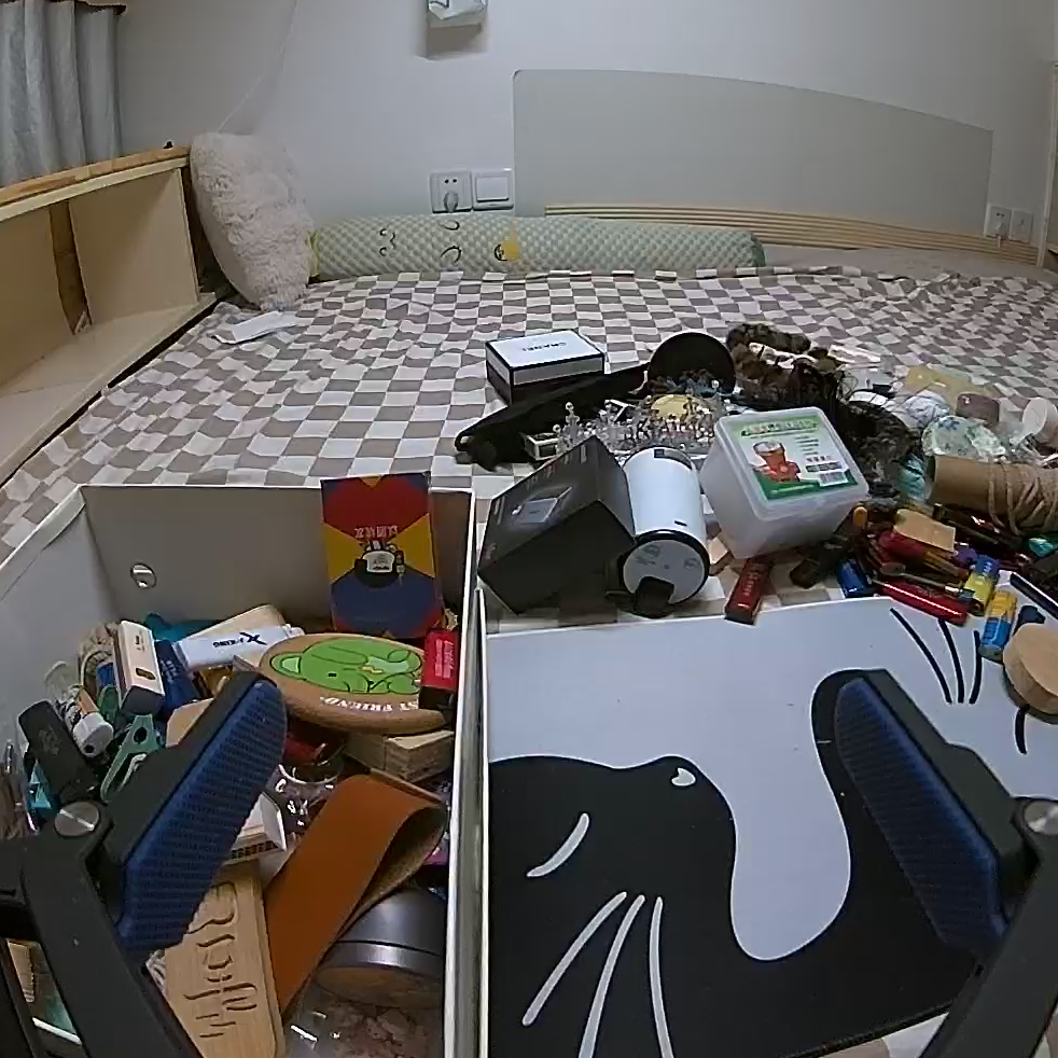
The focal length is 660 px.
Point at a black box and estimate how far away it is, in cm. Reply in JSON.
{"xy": [552, 533], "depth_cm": 42.2}
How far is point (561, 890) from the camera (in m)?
0.268
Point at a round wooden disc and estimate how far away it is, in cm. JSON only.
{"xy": [1043, 665], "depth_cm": 33.1}
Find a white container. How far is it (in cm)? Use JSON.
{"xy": [779, 481], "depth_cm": 44.3}
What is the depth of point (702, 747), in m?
0.342
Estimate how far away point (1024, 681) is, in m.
0.329
